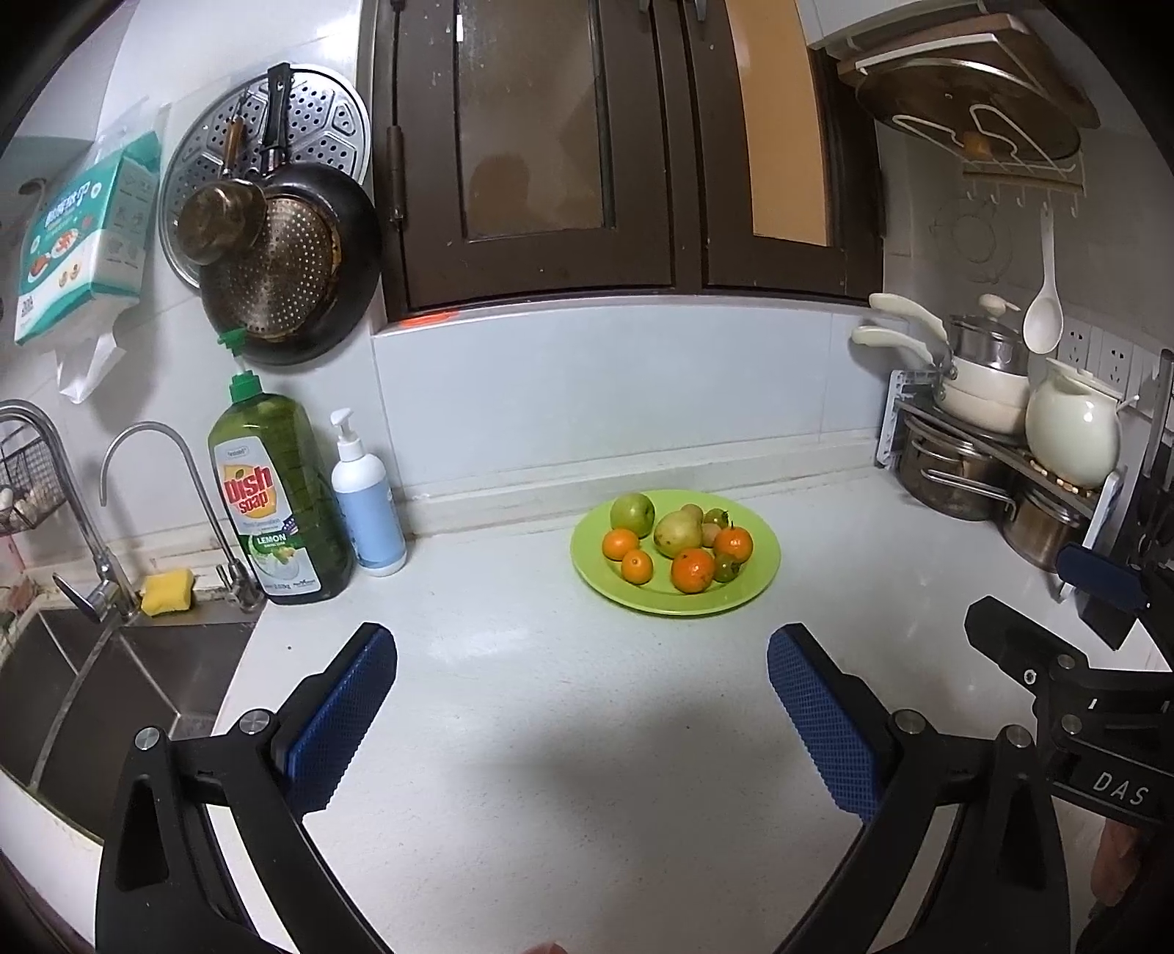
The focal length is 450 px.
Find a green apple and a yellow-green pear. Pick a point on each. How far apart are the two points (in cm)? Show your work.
Green apple: pixel (632, 514), depth ~ 48.2 cm
Yellow-green pear: pixel (678, 533), depth ~ 44.3 cm
Difference across the image ~ 4.6 cm
Depth difference = 48.2 - 44.3 = 3.9 cm
Straight-line distance = sqrt(difference across the image**2 + depth difference**2) = sqrt(4.6**2 + 3.9**2) = 6.0 cm
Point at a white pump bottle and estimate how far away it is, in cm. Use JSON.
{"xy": [366, 505], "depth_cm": 42.6}
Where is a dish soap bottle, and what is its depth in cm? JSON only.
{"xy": [274, 492], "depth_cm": 36.1}
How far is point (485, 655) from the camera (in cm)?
36.7
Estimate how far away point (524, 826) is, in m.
0.23
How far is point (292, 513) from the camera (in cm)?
37.8
